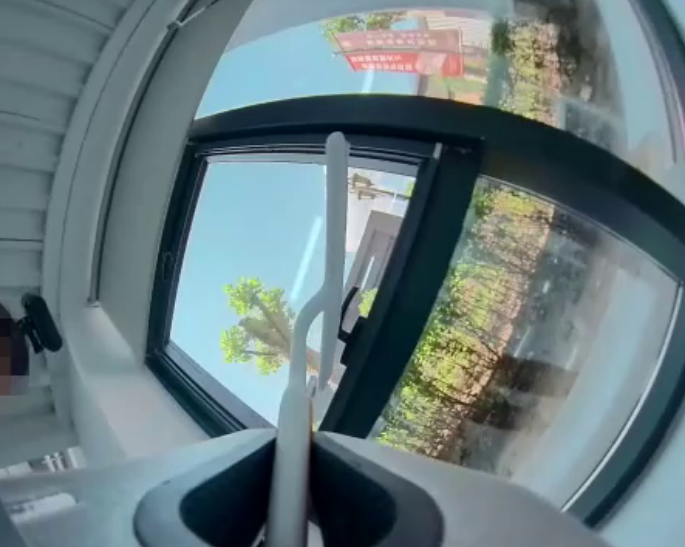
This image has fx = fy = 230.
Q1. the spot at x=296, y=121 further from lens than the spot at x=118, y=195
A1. no

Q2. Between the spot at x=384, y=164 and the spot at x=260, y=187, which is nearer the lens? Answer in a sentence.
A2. The spot at x=260, y=187 and the spot at x=384, y=164 differ in depth, and the closer of them is the spot at x=384, y=164.

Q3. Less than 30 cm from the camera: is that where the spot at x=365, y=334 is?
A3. no

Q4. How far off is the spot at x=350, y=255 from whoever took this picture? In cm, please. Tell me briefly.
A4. The spot at x=350, y=255 sits 50.2 cm from the camera.

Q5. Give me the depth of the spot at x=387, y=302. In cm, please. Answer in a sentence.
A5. The distance between the camera and the spot at x=387, y=302 comes out to 41.1 cm.

